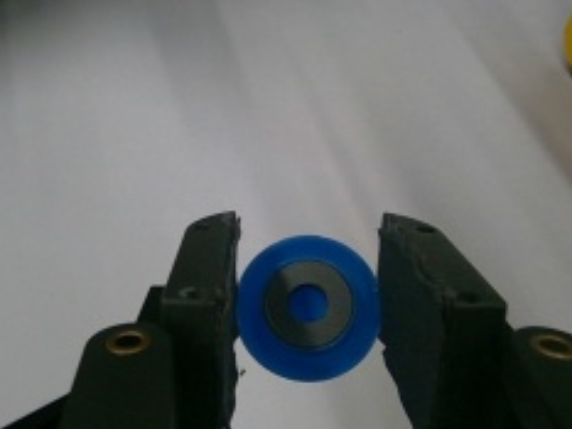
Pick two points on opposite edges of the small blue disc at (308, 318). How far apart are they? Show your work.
True size ≈ 2.4 cm
Endpoints: (308, 236), (308, 381)
Size in pixels = 381 − 236 = 145 px
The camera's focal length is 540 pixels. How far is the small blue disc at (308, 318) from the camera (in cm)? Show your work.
Distance from the camera = focal length × true size ÷ size in pixels = 540 × 2.4 ÷ 145 = 8.9 cm
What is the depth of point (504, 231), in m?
0.248
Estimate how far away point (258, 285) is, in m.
0.093
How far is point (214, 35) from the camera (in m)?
0.320
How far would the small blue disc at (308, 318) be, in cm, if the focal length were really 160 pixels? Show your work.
Distance from the camera = focal length × true size ÷ size in pixels = 160 × 2.4 ÷ 145 = 2.6 cm
